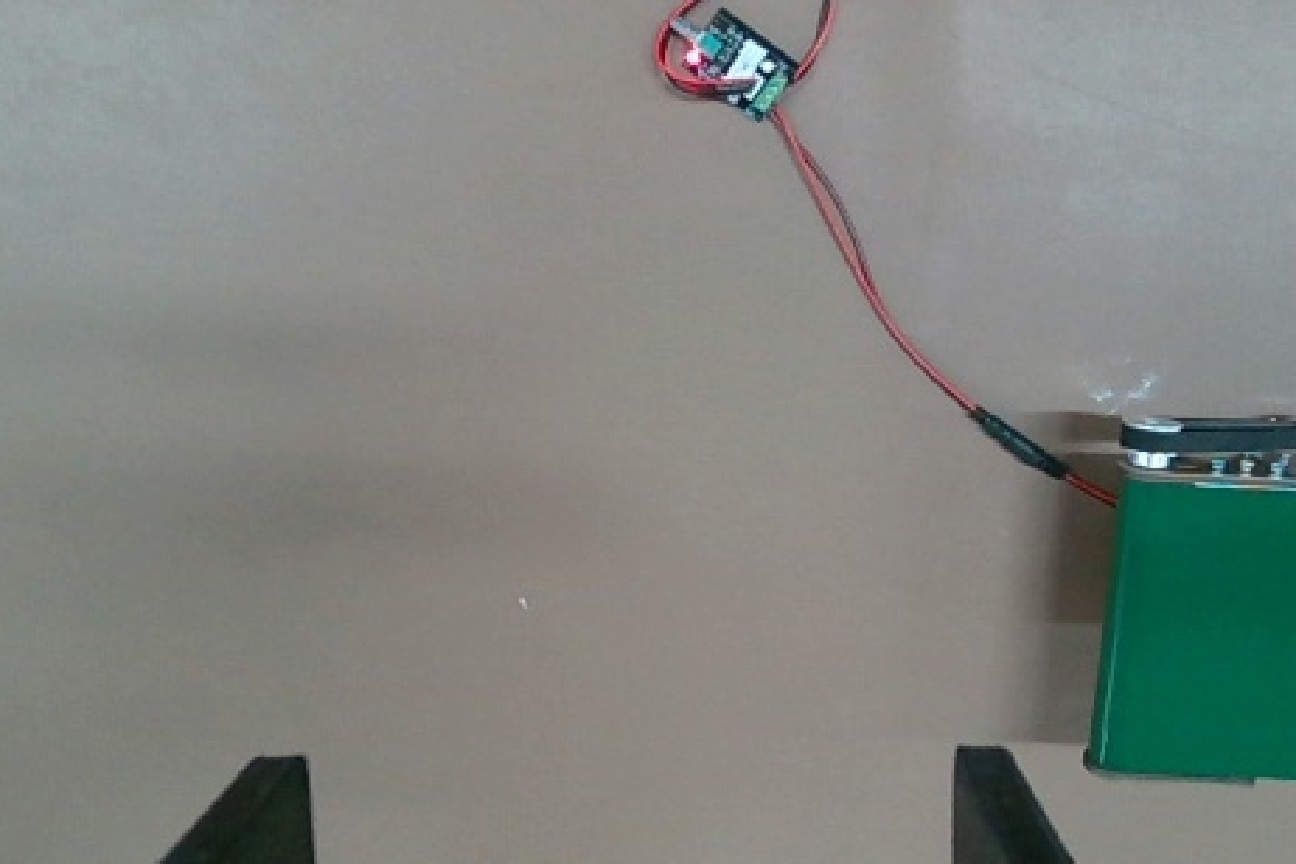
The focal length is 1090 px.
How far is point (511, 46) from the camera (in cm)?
54.9
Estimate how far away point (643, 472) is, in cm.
58.5
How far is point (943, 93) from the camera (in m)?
0.55
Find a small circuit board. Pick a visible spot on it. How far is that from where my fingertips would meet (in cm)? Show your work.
Where the fingertips would meet: at (639, 776), depth ≈ 16.4 cm
Small circuit board: at (733, 51), depth ≈ 53.9 cm
Ahead = object depth − fingertip depth = 53.9 − 16.4 = 37.5 cm
Right of the fingertips ≈ 2.3 cm
Down from the fingertips ≈ -21.8 cm
Straight-line distance = √(ahead² + right² + down²) = √(37.5² + 2.3² + (-21.8)²) = 43.4 cm
